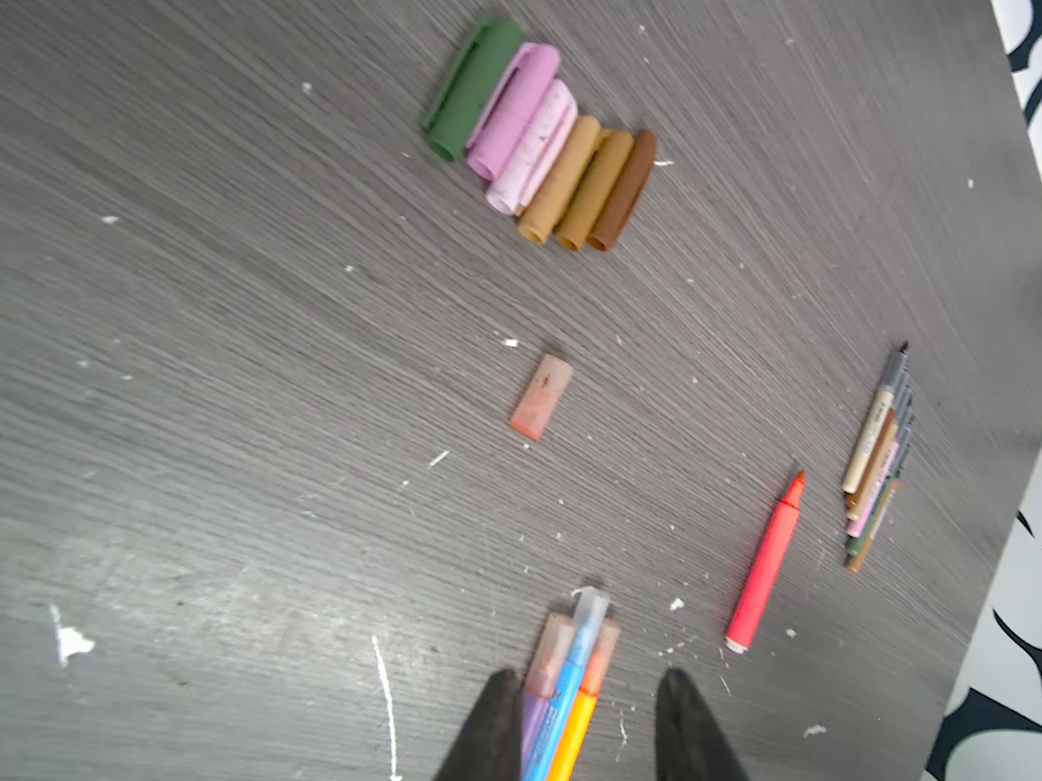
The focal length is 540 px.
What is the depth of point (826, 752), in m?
0.475
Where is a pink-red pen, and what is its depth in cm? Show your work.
Pixel: (765, 563)
Endpoints: (734, 650), (803, 471)
Span in pixels = sqrt((803 - 734)**2 + (650 - 471)**2) = 192 px
Physical span ~ 12.2 cm
Distance from the camera = focal length * physical span / span in pixels = 540 * 12.2 / 192 = 34.3 cm
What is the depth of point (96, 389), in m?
0.168
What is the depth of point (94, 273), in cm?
16.4
